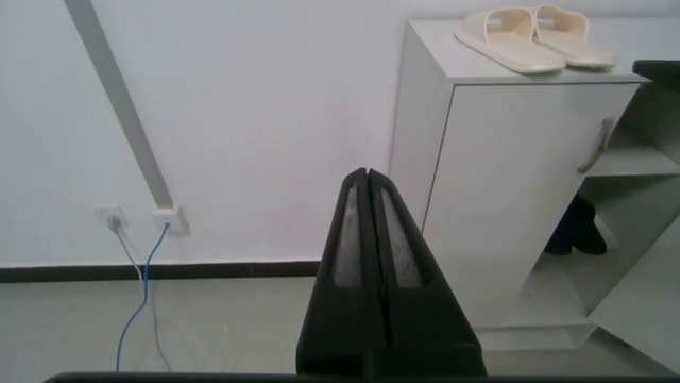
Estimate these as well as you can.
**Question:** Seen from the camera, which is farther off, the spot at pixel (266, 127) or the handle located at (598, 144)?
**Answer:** The spot at pixel (266, 127)

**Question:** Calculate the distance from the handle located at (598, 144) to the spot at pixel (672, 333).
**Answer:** ~45.7 cm

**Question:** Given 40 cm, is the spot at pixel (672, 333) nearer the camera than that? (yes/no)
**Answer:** No

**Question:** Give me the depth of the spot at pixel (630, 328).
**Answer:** ~67.4 cm

